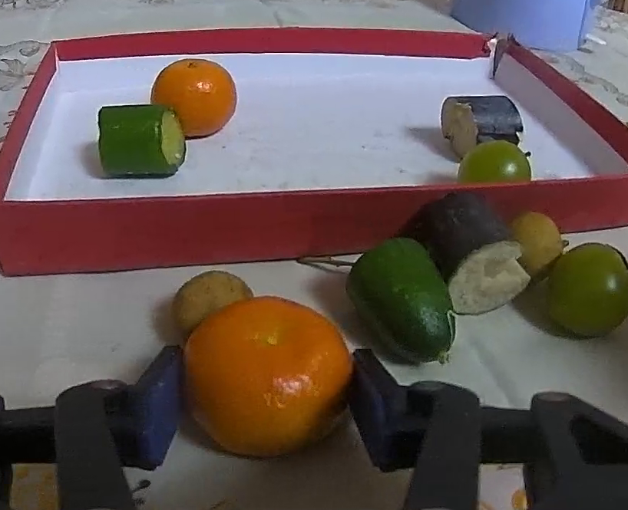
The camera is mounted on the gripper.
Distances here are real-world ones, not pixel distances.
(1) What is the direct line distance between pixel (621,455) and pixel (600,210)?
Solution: My estimate is 201 mm.
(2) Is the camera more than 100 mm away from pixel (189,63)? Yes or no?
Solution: yes
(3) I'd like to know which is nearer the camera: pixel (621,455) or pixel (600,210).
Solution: Should be pixel (621,455).
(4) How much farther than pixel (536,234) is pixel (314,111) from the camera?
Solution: Around 116 mm deeper.
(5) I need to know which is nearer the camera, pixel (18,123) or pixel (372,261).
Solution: Should be pixel (372,261).
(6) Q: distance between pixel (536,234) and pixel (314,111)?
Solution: I'd say 163 mm.
